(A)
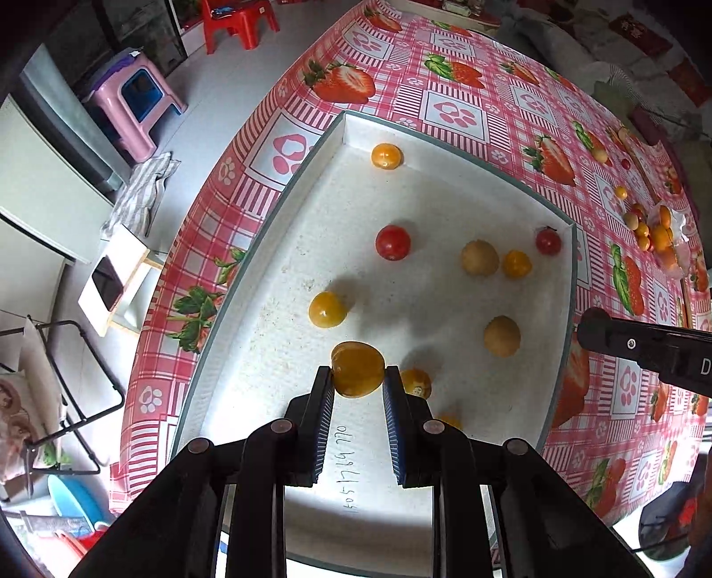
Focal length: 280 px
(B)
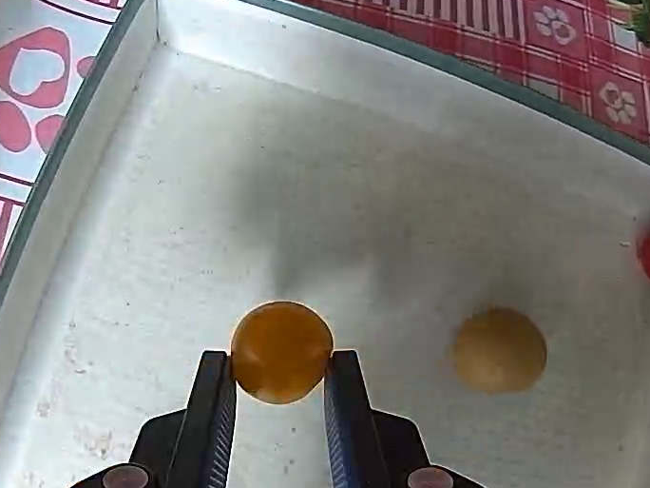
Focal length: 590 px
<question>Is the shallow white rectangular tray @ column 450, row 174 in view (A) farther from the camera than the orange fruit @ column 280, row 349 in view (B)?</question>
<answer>yep</answer>
